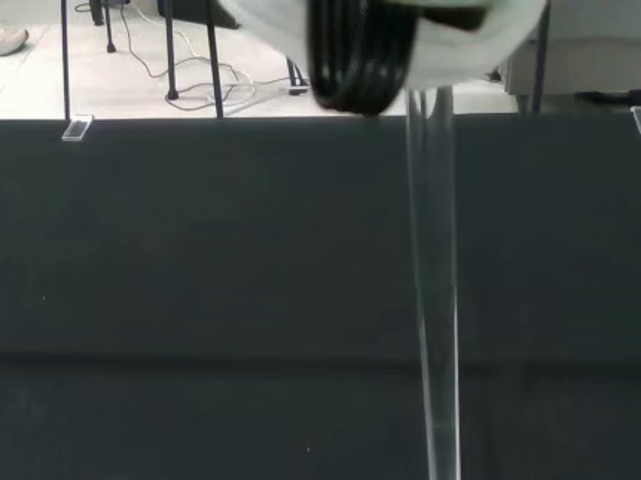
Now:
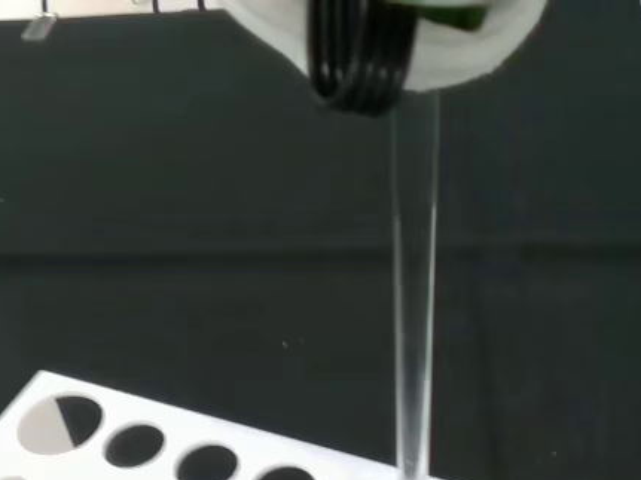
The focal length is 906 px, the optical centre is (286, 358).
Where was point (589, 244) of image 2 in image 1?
[590, 362]
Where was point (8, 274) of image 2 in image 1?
[51, 371]
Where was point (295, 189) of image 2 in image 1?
[317, 297]
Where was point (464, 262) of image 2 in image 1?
[475, 374]
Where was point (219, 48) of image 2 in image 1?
[246, 155]
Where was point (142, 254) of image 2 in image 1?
[175, 356]
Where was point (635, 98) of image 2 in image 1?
[633, 220]
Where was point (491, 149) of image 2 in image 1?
[499, 264]
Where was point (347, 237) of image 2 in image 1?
[366, 345]
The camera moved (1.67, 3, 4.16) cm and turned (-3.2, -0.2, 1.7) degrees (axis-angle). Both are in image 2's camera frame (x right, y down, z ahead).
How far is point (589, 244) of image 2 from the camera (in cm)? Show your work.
Same point in image 1: (590, 362)
Lens distortion: small
Corrected for the turn = (590, 362) rotated by (3.2, 0.2, -1.7) degrees = (593, 302)
Shift in y = 302 - 244 = 58 px
Pixels from centre = 302 - 358 = -56 px
Depth = (focal length · move down - pixels from centre · move ahead) / shift = (906 · 3 - (-56) · 4.16) / 58 = (2718 - (-232.96)) / 58 = 2950.96 / 58 = 50.9 cm
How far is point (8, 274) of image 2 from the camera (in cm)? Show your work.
Same point in image 1: (51, 371)
Lens distortion: small
Corrected for the turn = (51, 371) rotated by (3.2, 0.2, -1.7) degrees = (54, 327)
Shift in y = 327 - 274 = 53 px
Pixels from centre = 327 - 358 = -31 px
Depth = (focal length · move down - pixels from centre · move ahead) / shift = (906 · 3 - (-31) · 4.16) / 53 = (2718 - (-128.96)) / 53 = 2846.96 / 53 = 53.7 cm
